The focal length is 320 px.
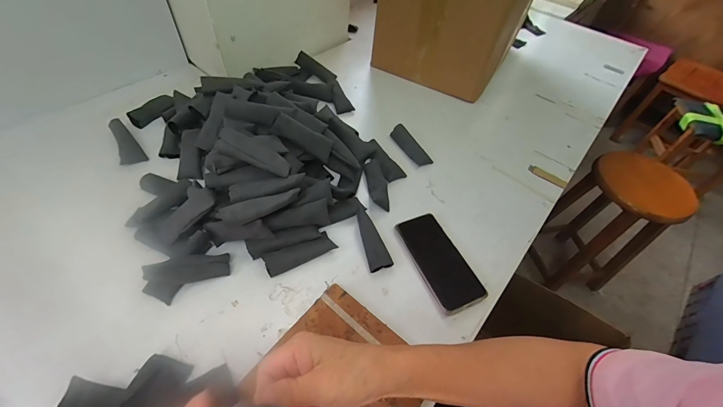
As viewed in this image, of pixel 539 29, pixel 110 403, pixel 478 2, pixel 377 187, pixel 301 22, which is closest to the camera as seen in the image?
pixel 110 403

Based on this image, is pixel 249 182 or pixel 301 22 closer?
pixel 249 182

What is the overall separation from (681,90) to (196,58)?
2.13 m

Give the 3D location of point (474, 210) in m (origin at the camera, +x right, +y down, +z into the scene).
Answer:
(0.208, 0.013, 0.585)

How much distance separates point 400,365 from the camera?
0.26 m

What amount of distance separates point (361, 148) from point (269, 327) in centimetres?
36.2

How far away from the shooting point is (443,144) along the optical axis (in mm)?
693

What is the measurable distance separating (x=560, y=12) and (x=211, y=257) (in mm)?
1439

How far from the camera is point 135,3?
0.67 m

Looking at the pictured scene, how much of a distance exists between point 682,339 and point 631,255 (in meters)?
0.45

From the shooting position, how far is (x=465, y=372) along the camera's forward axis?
276mm

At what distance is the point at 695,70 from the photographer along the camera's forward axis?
4.930ft

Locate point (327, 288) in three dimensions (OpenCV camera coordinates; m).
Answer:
(-0.048, 0.121, 0.451)

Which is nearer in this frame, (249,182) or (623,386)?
(623,386)

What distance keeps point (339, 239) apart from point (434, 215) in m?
0.17

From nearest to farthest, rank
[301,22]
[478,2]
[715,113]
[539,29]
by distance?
1. [478,2]
2. [301,22]
3. [539,29]
4. [715,113]

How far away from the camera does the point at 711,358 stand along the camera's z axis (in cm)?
121.4

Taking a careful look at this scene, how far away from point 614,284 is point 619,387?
1.44 metres

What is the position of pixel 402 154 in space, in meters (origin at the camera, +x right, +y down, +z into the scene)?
(0.084, -0.100, 0.652)

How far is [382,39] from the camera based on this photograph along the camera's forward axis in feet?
2.64

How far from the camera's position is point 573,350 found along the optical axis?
12.16 inches

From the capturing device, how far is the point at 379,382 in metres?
0.25

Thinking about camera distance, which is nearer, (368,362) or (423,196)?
(368,362)
